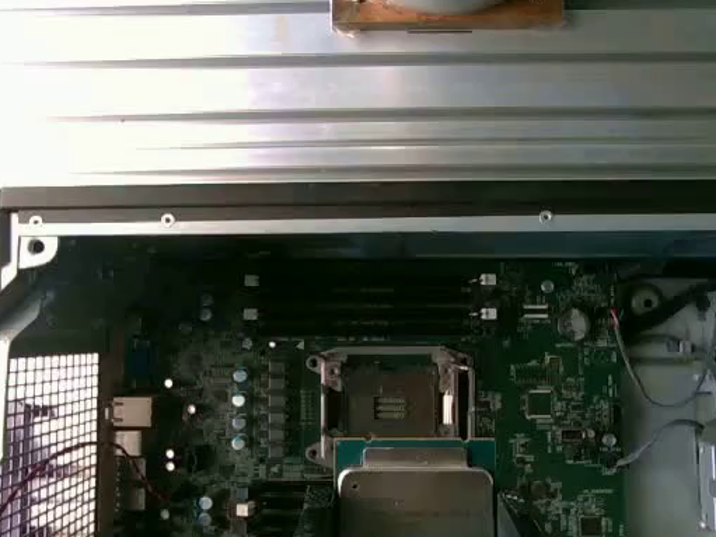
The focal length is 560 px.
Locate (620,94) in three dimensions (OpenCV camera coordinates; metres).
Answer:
(0.176, -0.117, 0.368)

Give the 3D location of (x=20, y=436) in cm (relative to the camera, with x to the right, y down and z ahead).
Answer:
(-15.1, 7.6, 25.0)

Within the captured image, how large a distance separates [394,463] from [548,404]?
0.22 metres

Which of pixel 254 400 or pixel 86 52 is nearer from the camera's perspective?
pixel 254 400

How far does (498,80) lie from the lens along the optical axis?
0.38 metres

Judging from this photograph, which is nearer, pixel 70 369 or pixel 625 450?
pixel 70 369

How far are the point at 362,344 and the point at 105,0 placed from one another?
0.987 feet

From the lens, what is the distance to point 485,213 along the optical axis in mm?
200

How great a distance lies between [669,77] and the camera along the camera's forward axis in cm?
36.6

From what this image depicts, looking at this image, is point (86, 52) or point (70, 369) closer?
point (70, 369)

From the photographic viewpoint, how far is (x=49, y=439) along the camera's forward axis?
0.889 feet

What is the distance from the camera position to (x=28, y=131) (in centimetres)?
39.5

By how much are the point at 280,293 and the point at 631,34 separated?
11.53 inches

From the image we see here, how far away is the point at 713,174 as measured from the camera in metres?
0.36

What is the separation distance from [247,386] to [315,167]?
0.491ft

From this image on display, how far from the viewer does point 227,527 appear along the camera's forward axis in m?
0.34

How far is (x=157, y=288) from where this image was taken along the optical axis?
358 mm

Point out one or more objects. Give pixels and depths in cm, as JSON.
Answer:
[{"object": "cpu", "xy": [414, 529], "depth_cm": 14.1}]
